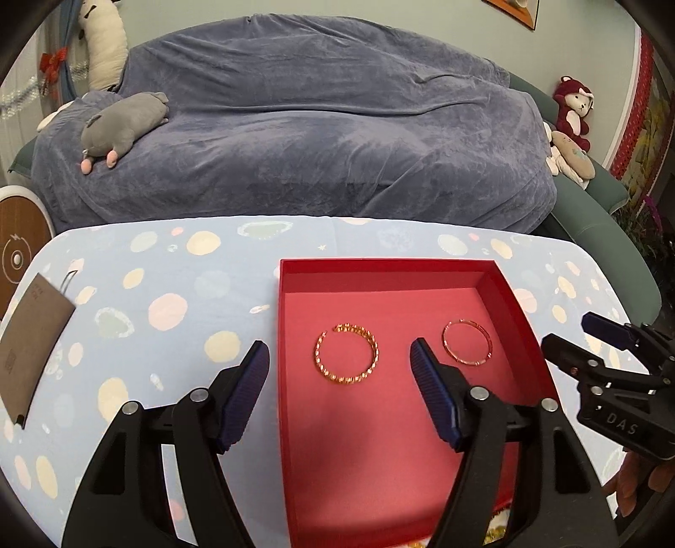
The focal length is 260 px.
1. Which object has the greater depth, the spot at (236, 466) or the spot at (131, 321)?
spot at (131, 321)
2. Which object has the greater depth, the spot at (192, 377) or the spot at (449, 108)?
spot at (449, 108)
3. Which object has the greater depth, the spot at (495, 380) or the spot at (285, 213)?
spot at (285, 213)
